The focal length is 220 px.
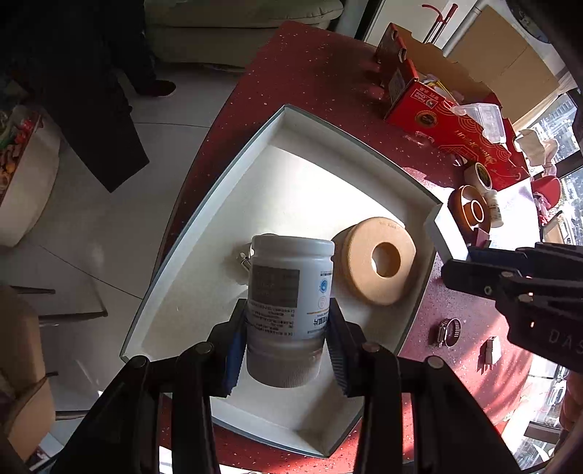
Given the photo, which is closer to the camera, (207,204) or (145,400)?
(145,400)

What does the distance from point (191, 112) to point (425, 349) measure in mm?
1146

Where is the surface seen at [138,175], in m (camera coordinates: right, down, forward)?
(-0.619, -0.308, 0.751)

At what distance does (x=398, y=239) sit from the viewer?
199 mm

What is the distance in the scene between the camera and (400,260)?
195 mm

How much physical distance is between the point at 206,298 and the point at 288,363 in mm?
121

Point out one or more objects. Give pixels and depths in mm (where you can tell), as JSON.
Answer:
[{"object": "small clip", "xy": [487, 352]}, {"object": "ring", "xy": [378, 266]}, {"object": "white pill bottle", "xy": [289, 291], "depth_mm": 88}, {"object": "white tray", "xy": [219, 204], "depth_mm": 198}]

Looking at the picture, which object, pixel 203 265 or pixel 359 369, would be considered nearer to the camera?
pixel 359 369

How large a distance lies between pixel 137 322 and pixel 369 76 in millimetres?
458

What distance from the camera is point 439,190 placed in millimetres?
247

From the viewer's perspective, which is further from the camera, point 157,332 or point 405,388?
point 157,332

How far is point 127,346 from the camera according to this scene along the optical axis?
0.14 meters

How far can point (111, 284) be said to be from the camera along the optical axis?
0.66 meters

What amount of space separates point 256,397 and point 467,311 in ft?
0.92

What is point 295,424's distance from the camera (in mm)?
171

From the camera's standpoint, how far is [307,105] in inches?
9.64

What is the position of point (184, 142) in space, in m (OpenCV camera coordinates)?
(-0.430, -0.449, 0.800)

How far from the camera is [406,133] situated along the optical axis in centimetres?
25.8
